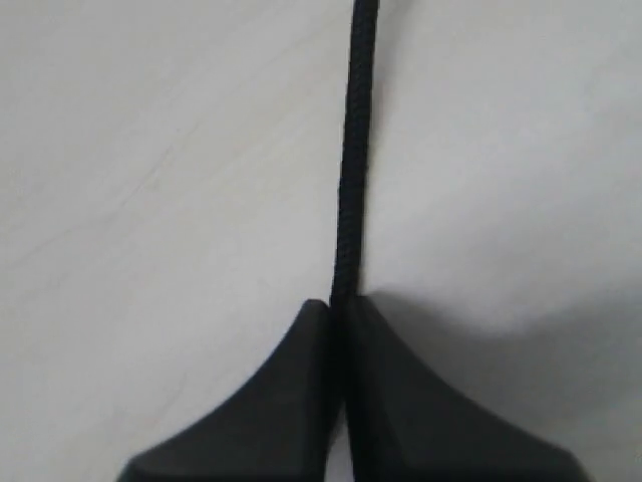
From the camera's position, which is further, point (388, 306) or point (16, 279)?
point (16, 279)

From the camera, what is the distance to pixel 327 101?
125 millimetres

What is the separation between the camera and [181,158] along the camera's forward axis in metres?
0.145

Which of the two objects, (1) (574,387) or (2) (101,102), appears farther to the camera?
(2) (101,102)

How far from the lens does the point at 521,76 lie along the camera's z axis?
0.348ft

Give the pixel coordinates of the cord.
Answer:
(353, 151)

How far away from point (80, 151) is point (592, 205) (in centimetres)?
14.8

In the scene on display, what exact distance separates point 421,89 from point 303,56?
3.4 centimetres

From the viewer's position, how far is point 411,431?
6.3 cm

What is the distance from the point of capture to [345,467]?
0.115 metres

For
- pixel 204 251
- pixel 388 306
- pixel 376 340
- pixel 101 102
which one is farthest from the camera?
pixel 101 102

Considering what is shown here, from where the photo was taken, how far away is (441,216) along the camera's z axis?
0.111m

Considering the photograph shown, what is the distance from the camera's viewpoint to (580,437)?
3.79 inches

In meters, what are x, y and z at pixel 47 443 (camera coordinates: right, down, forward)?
(-0.086, 0.070, 0.157)

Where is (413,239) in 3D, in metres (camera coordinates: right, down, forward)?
(0.021, 0.004, 0.113)

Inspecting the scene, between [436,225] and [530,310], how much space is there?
0.026 meters

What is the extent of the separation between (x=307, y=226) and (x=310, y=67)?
0.041 metres

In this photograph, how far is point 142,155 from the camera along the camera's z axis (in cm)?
15.1
